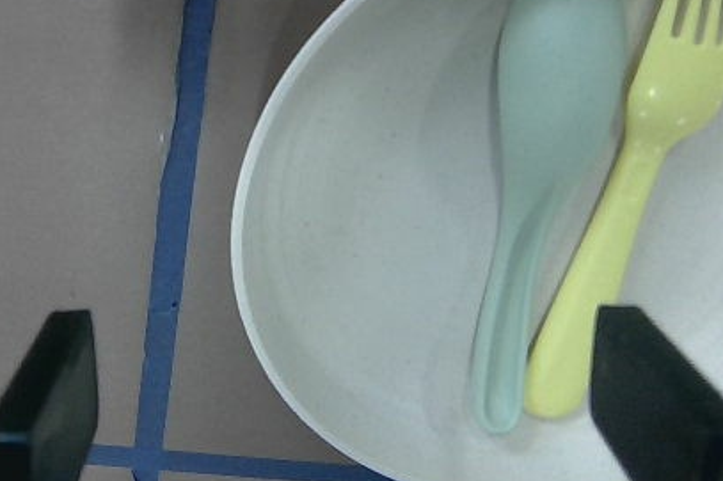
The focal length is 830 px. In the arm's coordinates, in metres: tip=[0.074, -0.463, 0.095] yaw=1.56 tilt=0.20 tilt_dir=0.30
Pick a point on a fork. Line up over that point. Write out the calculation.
Fork: at (681, 84)
Where the gripper would land: (308, 138)
Offset right in the image: about 0.102 m
Offset up in the image: about 0.018 m
Image right, in the arm's axes = (cos(yaw), sin(yaw)) = (cos(1.56), sin(1.56)) = (0.011, 1.000)
Image up, in the arm's axes = (-sin(yaw), cos(yaw)) = (-1.000, 0.011)
Move = offset right * image right + offset up * image up = 0.102 * (0.011, 1.000) + 0.018 * (-1.000, 0.011) = (-0.017, 0.102) m
Goal = tip + move = (0.074, -0.463) + (-0.017, 0.102) = (0.057, -0.361) m
Length of the move = sqrt((-0.017)^2 + 0.102^2) = 0.103 m
Lined up before moving (within 0.02 m)? 0.103 >= 0.02, so no
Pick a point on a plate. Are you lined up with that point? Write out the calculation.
Plate: at (365, 210)
Where the gripper would land: (308, 138)
Offset right in the image: about 0.017 m
Offset up in the image: about -0.027 m
Image right, in the arm's axes = (cos(yaw), sin(yaw)) = (cos(1.56), sin(1.56)) = (0.011, 1.000)
Image up, in the arm's axes = (-sin(yaw), cos(yaw)) = (-1.000, 0.011)
Move = offset right * image right + offset up * image up = 0.017 * (0.011, 1.000) + (-0.027) * (-1.000, 0.011) = (0.027, 0.017) m
Goal = tip + move = (0.074, -0.463) + (0.027, 0.017) = (0.101, -0.446) m
Length of the move = sqrt(0.027^2 + 0.017^2) = 0.032 m
Lined up (within 0.02 m)? 0.032 >= 0.02, so no
